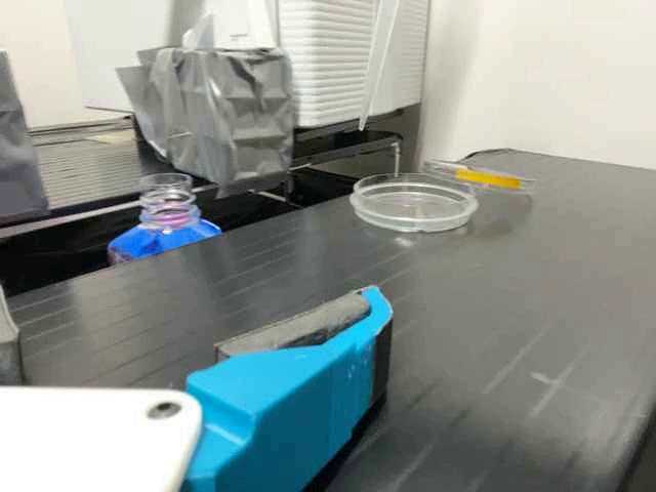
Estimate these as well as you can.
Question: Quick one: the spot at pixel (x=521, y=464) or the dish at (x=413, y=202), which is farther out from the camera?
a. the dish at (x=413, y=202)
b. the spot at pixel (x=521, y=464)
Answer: a

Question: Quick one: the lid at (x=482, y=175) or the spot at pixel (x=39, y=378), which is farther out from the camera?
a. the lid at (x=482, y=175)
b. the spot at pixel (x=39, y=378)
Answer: a

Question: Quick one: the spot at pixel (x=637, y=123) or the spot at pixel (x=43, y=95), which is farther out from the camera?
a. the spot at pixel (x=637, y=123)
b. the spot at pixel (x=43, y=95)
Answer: b

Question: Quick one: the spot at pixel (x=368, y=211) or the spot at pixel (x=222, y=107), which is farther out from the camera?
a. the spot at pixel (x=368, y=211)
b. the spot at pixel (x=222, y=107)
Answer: b

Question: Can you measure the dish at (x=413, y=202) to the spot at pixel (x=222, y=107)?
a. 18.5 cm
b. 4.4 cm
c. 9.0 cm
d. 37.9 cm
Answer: a

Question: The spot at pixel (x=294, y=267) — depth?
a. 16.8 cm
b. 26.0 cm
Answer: b

